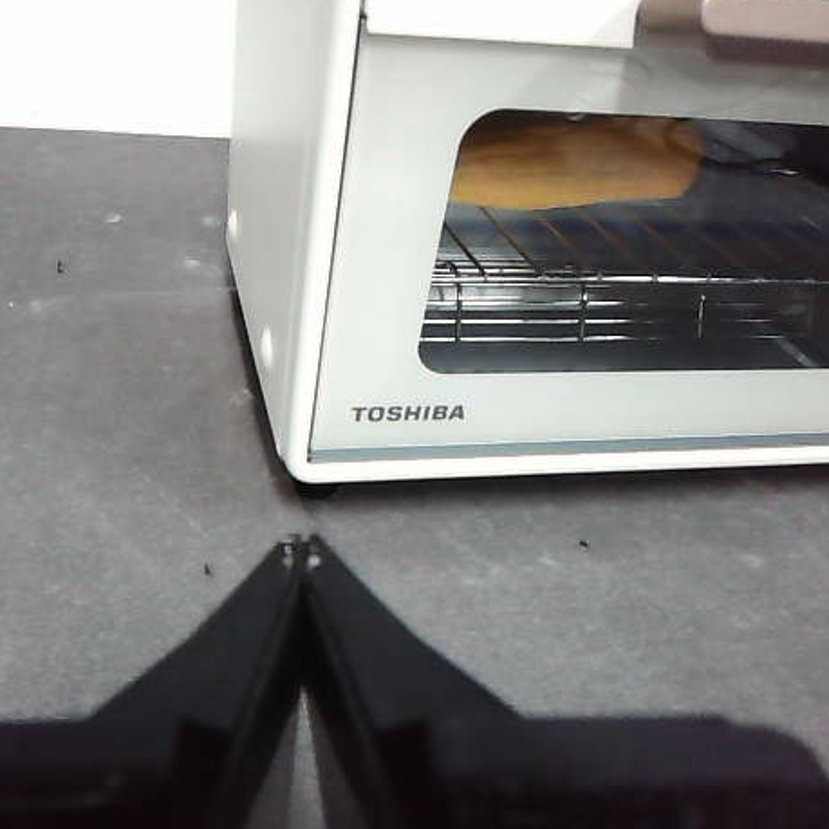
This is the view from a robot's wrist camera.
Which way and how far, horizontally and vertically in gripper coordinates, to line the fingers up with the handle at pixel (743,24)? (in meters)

0.104 meters right / 0.086 meters up

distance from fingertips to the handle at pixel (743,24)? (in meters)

about 0.174 meters

